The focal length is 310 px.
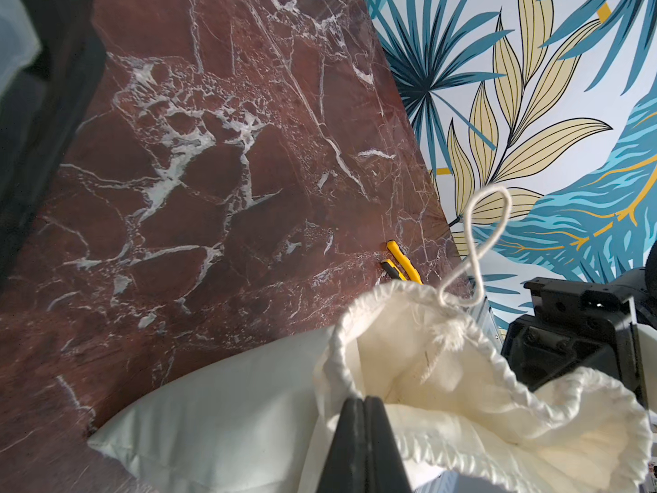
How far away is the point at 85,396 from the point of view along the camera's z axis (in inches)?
8.74

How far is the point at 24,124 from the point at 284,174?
0.282 metres

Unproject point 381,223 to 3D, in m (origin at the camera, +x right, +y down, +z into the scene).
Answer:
(0.092, -0.036, 0.508)

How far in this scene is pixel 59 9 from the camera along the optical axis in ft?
0.336

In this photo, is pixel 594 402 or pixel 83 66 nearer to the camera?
pixel 594 402

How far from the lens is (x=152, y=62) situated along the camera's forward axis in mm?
300

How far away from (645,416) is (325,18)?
24.19 inches

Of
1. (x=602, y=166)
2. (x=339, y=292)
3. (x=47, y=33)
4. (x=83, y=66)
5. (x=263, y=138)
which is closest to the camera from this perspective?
(x=47, y=33)

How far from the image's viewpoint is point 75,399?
0.218 metres

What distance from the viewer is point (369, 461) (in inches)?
2.76

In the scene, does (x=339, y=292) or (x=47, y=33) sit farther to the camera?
(x=339, y=292)

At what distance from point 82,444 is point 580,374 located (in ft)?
0.938

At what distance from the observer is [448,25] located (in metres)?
0.613

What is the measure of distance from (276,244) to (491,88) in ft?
1.862

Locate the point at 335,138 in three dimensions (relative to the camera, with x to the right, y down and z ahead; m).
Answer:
(0.014, -0.158, 0.471)

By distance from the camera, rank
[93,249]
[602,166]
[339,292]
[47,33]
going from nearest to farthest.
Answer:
[47,33] < [93,249] < [339,292] < [602,166]

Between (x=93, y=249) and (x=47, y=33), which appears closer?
(x=47, y=33)

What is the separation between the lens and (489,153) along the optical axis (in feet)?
2.128

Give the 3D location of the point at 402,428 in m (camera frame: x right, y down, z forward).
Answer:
(0.027, 0.060, 0.108)

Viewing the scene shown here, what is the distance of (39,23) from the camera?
0.316 feet

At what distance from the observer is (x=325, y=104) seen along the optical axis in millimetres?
471

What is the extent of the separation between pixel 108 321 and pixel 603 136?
0.768 metres

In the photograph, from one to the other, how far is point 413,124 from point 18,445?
0.770 meters
